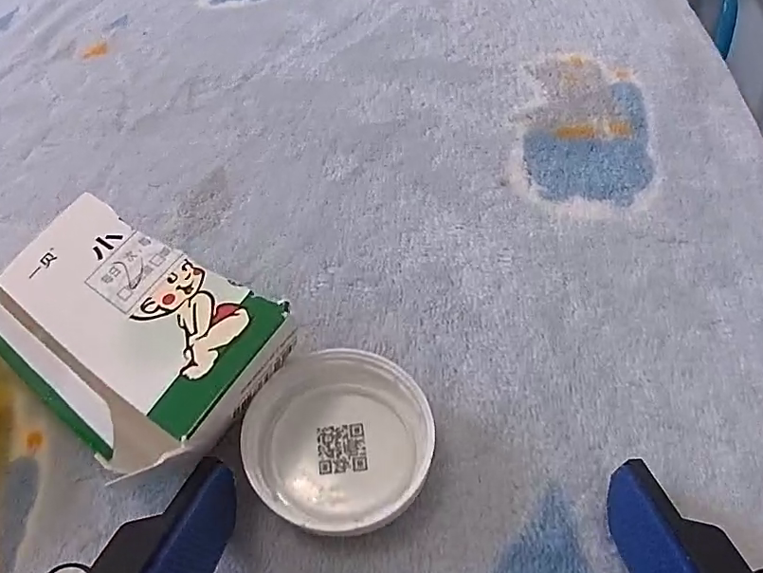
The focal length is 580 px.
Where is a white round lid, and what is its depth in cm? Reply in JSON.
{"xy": [336, 446], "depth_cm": 12.5}
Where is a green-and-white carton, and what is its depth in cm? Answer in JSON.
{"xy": [136, 342], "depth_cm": 11.0}
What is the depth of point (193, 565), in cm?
9.1
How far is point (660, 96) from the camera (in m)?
0.20
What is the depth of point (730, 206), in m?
0.17
